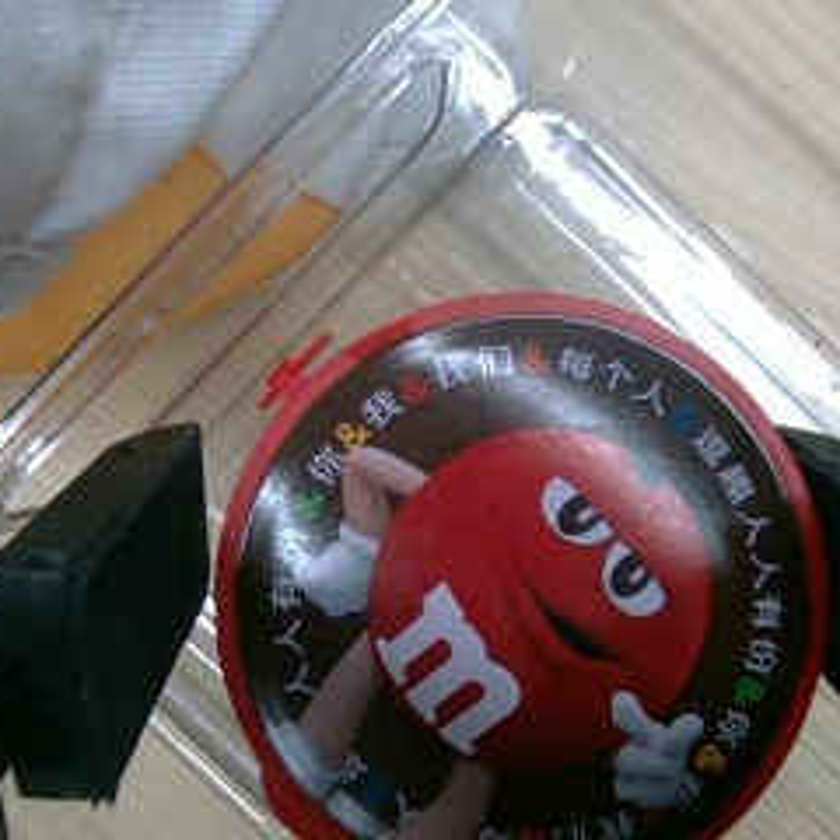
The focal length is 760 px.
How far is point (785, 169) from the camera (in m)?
0.161
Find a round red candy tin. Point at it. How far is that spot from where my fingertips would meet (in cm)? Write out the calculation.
Where the fingertips would meet: at (468, 463), depth ~ 11.2 cm
Round red candy tin: at (516, 593), depth ~ 6.8 cm
Ahead = object depth - fingertip depth = 6.8 - 11.2 = -4.4 cm
Right of the fingertips ~ 0.1 cm
Down from the fingertips ~ 0.9 cm
Straight-line distance = sqrt(ahead**2 + right**2 + down**2) = sqrt((-4.4)**2 + 0.1**2 + 0.9**2) = 4.5 cm
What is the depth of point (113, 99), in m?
0.068
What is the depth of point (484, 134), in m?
0.159
